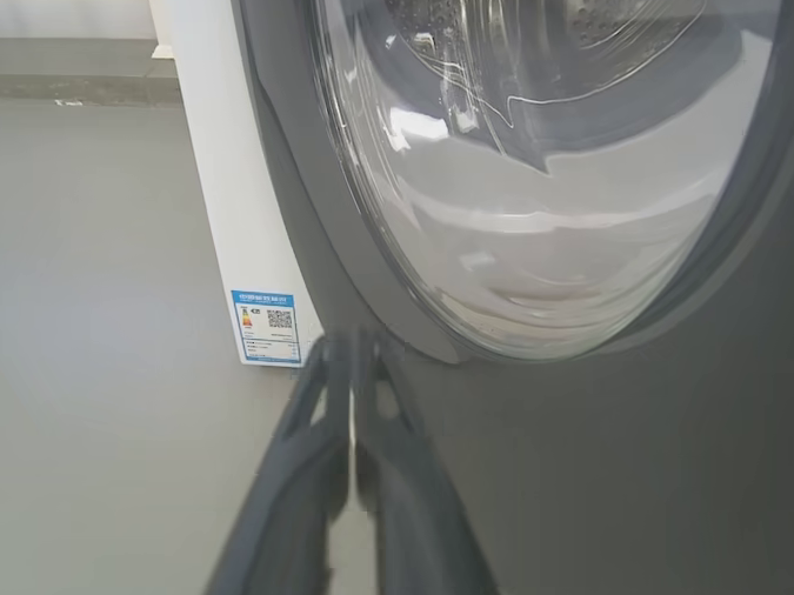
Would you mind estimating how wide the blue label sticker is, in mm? Maybe 69 mm.
